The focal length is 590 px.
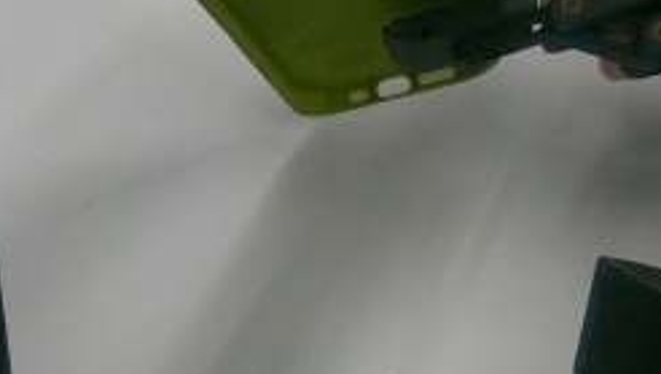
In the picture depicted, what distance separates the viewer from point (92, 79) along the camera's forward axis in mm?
245

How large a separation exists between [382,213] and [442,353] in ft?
0.198

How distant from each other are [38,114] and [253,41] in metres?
0.108

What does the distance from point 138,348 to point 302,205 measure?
0.284 feet

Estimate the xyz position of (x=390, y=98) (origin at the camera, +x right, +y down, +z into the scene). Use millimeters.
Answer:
(22, -33, 232)

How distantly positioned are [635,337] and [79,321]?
161 millimetres

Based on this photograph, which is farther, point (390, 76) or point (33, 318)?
point (390, 76)

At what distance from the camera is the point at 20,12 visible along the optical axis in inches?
10.07

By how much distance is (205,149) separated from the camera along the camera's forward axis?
9.41 inches

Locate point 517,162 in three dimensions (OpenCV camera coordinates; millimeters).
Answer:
(83, -10, 282)

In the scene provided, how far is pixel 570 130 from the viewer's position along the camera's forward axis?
0.998 feet

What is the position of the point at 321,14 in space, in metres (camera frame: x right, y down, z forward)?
(-0.004, -0.050, 0.178)

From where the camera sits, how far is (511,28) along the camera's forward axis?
0.565 feet

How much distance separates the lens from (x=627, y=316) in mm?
85

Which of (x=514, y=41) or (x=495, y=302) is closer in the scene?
(x=514, y=41)

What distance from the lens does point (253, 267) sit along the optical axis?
0.702 ft

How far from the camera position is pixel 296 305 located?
210mm

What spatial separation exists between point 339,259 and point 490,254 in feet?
0.210

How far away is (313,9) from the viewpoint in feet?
0.570

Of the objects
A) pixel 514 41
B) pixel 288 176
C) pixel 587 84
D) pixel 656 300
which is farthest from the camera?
pixel 587 84

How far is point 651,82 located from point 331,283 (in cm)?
22.7

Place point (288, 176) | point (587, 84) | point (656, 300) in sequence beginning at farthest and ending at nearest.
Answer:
point (587, 84) → point (288, 176) → point (656, 300)
